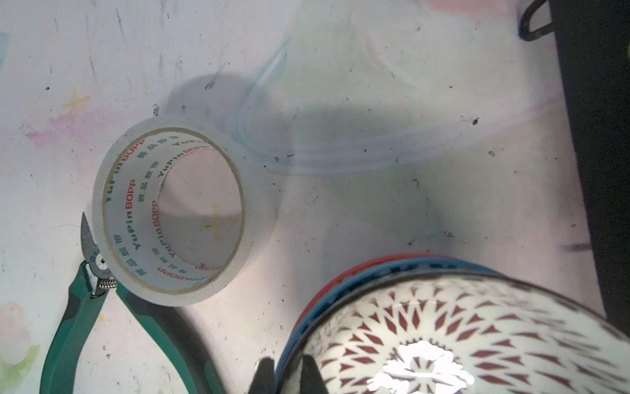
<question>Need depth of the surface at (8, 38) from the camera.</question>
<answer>7.6 in</answer>
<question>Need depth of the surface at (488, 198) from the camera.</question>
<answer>6.7 in</answer>
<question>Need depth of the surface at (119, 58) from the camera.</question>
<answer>7.3 in</answer>
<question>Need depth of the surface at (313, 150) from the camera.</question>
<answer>6.9 in</answer>
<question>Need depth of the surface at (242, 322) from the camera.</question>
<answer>6.9 in</answer>
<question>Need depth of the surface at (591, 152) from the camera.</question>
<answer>5.4 in</answer>
